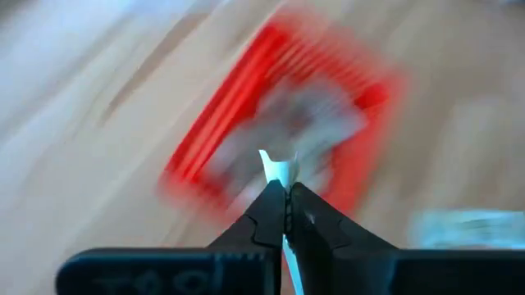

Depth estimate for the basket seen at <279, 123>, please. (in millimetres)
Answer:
219mm
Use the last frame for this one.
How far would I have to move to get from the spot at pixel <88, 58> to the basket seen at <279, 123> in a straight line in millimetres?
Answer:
164mm
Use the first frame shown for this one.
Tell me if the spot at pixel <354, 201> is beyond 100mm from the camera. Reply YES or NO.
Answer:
YES
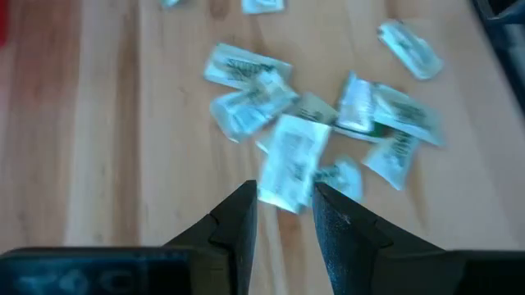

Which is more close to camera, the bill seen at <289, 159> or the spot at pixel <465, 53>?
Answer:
The bill seen at <289, 159>
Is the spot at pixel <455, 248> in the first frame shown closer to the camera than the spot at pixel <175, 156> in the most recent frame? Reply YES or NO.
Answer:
NO
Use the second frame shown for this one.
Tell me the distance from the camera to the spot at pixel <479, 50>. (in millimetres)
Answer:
247mm
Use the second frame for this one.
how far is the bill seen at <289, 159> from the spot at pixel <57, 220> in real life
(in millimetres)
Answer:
150mm
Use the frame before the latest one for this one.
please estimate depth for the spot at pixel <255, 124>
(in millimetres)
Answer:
216mm
